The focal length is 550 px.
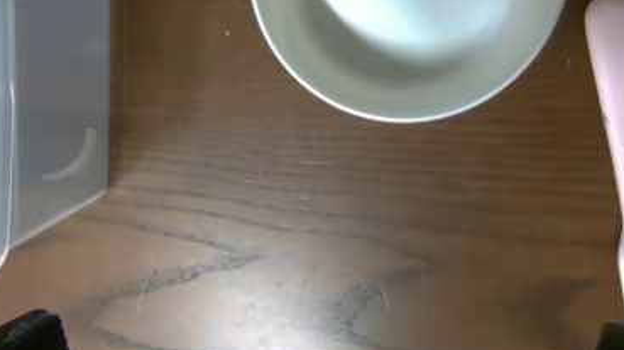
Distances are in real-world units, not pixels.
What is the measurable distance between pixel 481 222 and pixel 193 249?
14.3 centimetres

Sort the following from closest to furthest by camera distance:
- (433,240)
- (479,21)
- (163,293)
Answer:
(479,21) < (433,240) < (163,293)

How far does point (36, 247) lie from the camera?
0.961 feet

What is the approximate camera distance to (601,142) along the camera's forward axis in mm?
245

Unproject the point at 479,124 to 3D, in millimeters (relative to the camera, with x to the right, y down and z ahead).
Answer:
(77, -23, 251)

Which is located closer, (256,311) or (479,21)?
(479,21)

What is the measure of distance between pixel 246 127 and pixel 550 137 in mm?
142

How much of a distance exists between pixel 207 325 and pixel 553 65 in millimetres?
211

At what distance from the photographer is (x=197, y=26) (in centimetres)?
26.1

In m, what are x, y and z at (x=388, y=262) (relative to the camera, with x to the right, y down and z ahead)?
(0.037, 0.043, 0.269)

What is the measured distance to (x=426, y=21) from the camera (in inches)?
9.63

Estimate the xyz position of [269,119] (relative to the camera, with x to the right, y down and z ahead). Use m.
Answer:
(-0.020, -0.027, 0.264)

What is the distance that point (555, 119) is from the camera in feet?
0.807

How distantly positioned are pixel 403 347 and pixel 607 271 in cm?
10.4

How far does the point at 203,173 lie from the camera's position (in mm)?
273

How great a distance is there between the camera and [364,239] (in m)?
0.268

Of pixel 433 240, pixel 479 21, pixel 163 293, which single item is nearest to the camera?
pixel 479 21

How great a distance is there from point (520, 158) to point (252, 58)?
133 millimetres

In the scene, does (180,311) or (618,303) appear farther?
(180,311)

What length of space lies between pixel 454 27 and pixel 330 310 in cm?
14.8

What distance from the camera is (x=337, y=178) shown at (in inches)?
10.42

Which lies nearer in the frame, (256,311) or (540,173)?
(540,173)

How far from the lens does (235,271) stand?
0.280m
